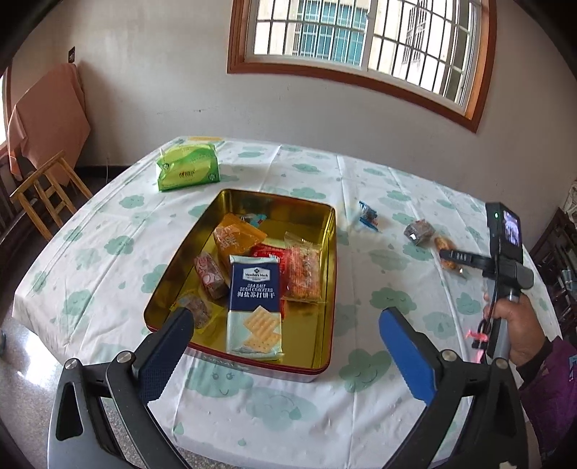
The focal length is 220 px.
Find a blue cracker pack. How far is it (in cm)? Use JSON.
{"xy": [252, 305], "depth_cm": 22.2}
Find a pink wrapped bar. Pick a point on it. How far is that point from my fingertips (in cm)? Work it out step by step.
Where the fingertips would meet: pixel (286, 303), depth ≈ 13.1 cm
Pink wrapped bar: pixel (210, 276), depth ≈ 23.2 cm
Forward = object depth - fingertip depth = 23.2 - 13.1 = 10.1 cm
Right of the fingertips ≈ -8.4 cm
Down from the fingertips ≈ -0.1 cm
Total distance = sqrt(forward^2 + right^2 + down^2) = sqrt(10.1^2 + (-8.4)^2 + (-0.1)^2) = 13.1 cm
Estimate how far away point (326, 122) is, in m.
1.11
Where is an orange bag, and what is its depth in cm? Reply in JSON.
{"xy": [236, 236], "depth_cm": 28.0}
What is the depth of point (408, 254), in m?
0.34
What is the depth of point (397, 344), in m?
0.08
